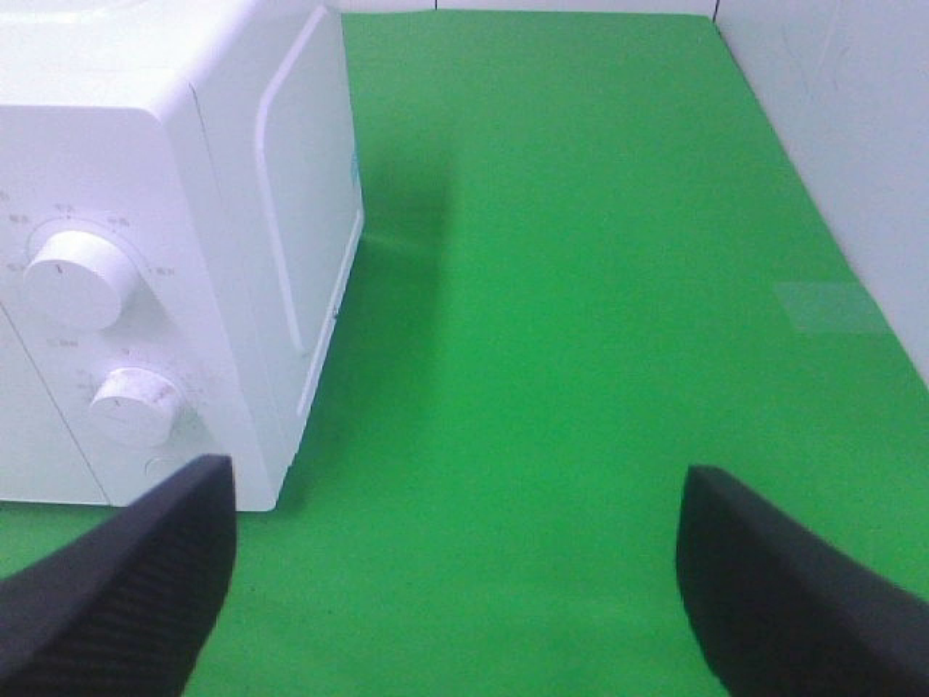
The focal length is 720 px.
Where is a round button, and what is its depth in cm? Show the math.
Pixel: (79, 279)
Edge pixels: (57, 320), (104, 238)
Size in pixels = sqrt((104 - 57)^2 + (320 - 238)^2) = 95 px
Physical size ≈ 3.9 cm
Distance from the camera = focal length * physical size / size in pixels = 720 * 3.9 / 95 = 29.6 cm
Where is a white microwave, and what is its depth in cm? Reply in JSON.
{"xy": [182, 214], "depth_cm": 27.3}
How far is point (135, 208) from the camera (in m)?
0.272
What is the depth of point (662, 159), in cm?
72.6
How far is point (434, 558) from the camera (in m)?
0.399
